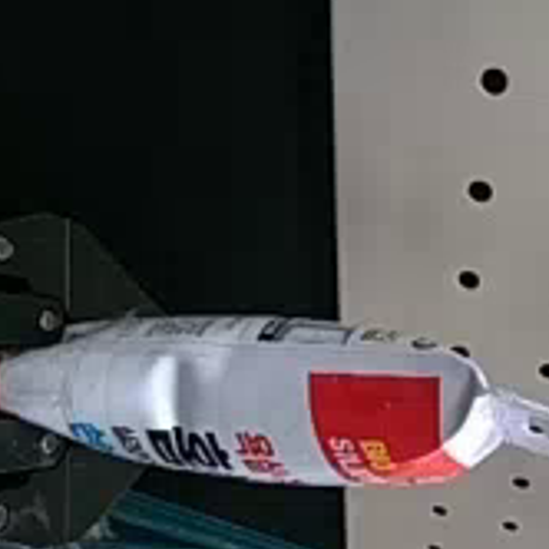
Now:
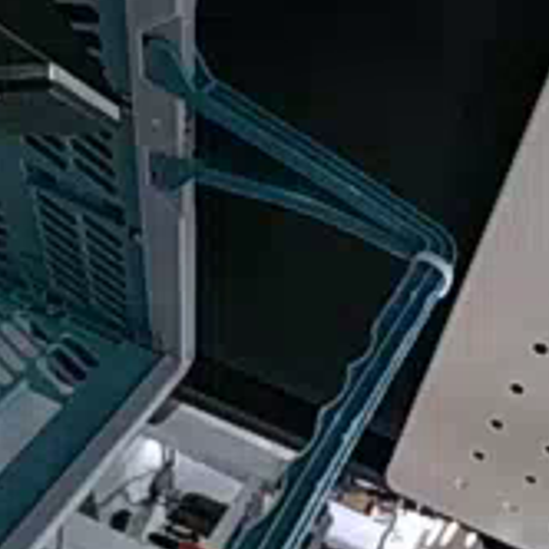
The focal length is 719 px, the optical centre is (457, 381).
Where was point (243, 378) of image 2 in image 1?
out of view
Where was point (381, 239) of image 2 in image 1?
out of view
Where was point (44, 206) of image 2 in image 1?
out of view
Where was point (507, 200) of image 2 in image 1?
[354, 525]
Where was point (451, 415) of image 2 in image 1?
out of view
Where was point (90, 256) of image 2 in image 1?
out of view
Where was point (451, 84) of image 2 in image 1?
hidden
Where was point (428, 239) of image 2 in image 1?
out of view
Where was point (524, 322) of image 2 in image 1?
out of view
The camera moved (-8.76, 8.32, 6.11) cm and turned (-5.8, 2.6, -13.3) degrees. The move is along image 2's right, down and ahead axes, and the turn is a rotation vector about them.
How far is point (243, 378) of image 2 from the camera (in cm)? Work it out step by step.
In image 1: out of view, so can't triangulate
Depth by eye ≈ 42.4 cm
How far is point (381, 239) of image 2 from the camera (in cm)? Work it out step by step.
In image 1: out of view, so can't triangulate
Depth by eye ≈ 26.4 cm
